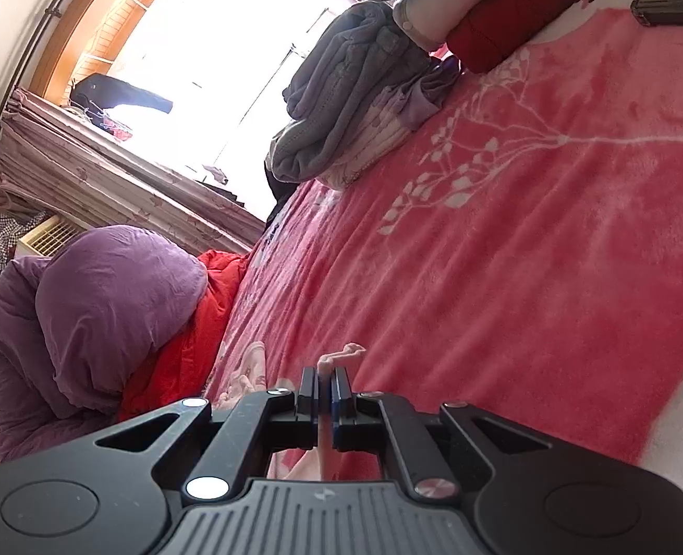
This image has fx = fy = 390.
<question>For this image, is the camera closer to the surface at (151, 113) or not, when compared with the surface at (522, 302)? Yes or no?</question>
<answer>No.</answer>
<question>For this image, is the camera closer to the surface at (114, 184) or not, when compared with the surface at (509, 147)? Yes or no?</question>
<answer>No.</answer>
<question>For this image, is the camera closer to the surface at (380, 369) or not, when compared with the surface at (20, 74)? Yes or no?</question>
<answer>Yes.</answer>
